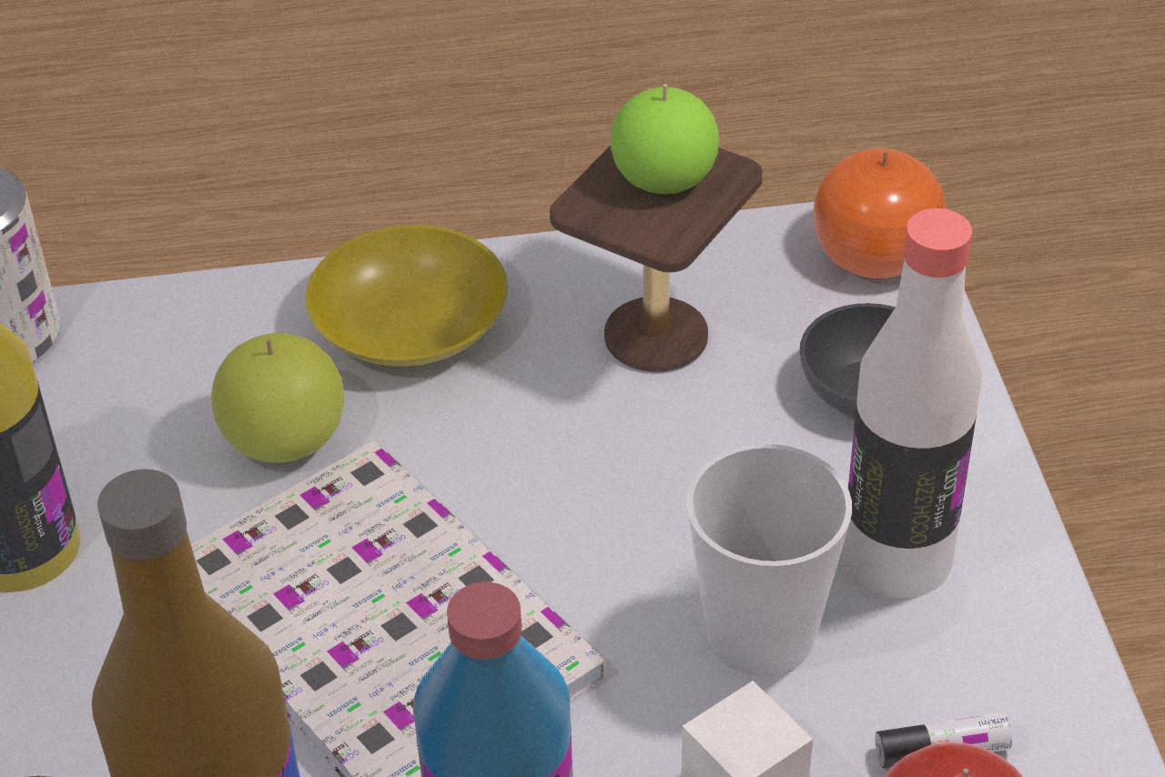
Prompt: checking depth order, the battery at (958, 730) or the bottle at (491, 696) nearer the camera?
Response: bottle

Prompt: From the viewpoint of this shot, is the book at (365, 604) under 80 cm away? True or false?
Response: false

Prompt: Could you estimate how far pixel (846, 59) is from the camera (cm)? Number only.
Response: 255.0

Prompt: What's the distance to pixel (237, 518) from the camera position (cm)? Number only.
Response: 114.8

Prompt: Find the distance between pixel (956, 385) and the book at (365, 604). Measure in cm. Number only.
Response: 32.8

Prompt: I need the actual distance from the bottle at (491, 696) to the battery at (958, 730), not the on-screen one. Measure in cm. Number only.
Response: 28.4

